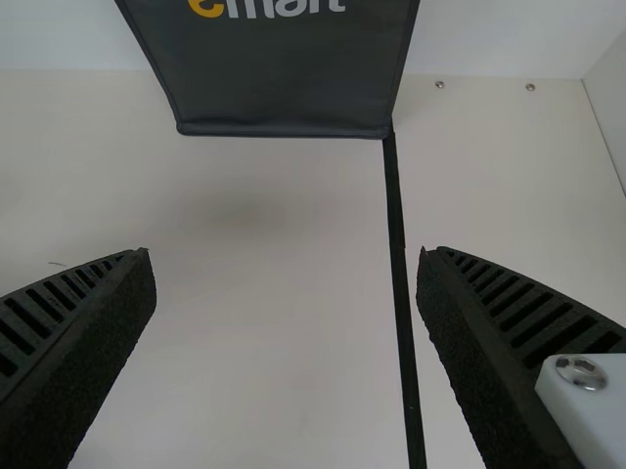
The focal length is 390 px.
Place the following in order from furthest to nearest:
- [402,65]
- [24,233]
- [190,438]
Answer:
[24,233] → [402,65] → [190,438]

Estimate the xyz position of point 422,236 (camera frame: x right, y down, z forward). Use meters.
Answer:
(0.134, 0.004, 0.478)

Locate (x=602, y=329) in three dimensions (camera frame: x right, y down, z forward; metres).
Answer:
(0.056, 0.019, 0.074)

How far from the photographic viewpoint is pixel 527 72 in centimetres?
58.5

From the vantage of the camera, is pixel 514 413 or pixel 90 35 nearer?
pixel 514 413

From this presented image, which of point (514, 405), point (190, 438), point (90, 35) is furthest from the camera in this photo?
point (90, 35)

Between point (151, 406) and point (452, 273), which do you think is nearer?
point (452, 273)

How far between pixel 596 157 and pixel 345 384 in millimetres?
464

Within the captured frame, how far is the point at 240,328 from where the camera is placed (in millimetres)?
429

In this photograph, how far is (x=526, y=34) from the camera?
529 millimetres

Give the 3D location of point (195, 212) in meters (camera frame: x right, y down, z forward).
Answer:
(-0.152, -0.027, 0.491)

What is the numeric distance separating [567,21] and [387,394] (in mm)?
537

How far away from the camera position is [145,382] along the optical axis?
0.405 metres

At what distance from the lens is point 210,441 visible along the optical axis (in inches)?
15.06

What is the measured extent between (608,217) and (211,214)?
1.677 ft

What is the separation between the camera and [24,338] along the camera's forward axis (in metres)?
0.074

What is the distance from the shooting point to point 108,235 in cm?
47.6

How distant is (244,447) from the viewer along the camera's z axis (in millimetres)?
380

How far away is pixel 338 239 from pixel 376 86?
7.59 inches

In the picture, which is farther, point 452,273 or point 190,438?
point 190,438

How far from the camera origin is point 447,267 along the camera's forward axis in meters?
0.101

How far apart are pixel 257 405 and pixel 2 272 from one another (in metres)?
0.347

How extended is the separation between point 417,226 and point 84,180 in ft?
1.449
